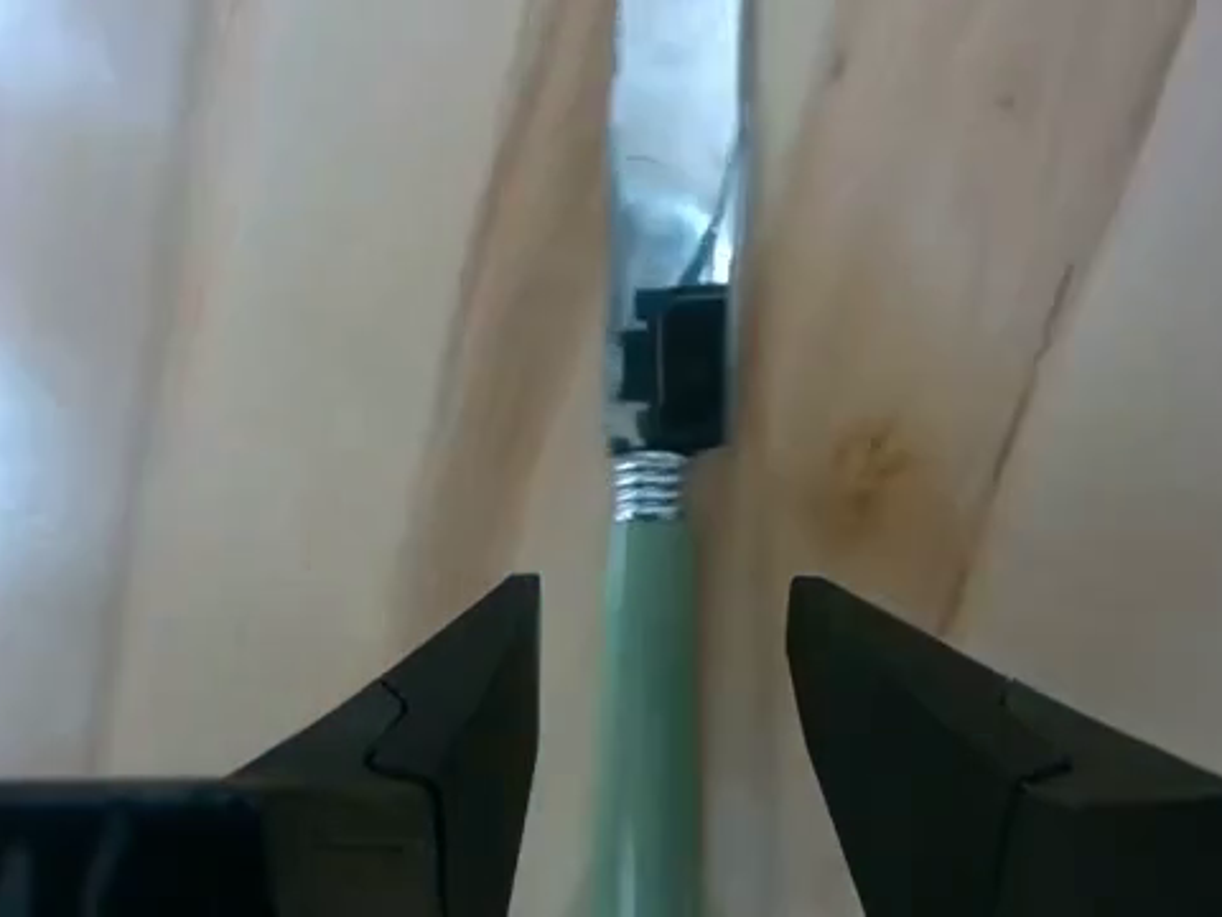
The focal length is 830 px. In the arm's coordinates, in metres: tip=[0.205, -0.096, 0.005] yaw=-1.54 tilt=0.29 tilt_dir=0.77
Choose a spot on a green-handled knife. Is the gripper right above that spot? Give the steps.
Green-handled knife: at (650, 638)
Where the gripper would land: (680, 580)
Offset right in the image ≈ -0.004 m
Offset up in the image ≈ -0.009 m
Image right, in the arm's axes = (cos(yaw), sin(yaw)) = (cos(-1.54), sin(-1.54)) = (0.031, -1.000)
Image up, in the arm's axes = (-sin(yaw), cos(yaw)) = (1.000, 0.031)
Move = offset right * image right + offset up * image up = -0.004 * (0.031, -1.000) + (-0.009) * (1.000, 0.031) = (-0.009, 0.004) m
New position = tip + move = (0.205, -0.096) + (-0.009, 0.004) = (0.196, -0.092) m
Distance to move = sqrt((-0.009)^2 + 0.004^2) = 0.010 m
Lined up (within 0.02 m)? 0.010 < 0.02, so yes
